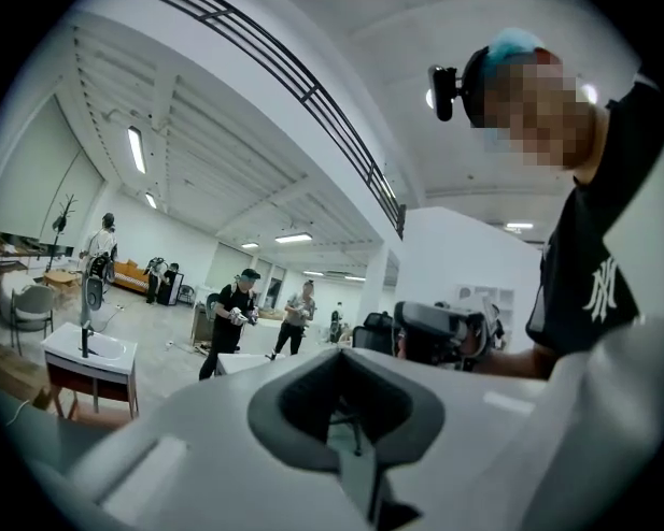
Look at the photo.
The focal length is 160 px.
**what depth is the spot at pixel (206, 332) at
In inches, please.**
99.2 in

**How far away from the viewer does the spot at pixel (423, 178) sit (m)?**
4.827 m

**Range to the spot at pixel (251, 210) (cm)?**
304.9 cm

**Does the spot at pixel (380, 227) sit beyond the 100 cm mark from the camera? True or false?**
true

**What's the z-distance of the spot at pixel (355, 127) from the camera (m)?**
2.501 m

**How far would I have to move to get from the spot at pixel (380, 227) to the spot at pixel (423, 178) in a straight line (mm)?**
4120 mm

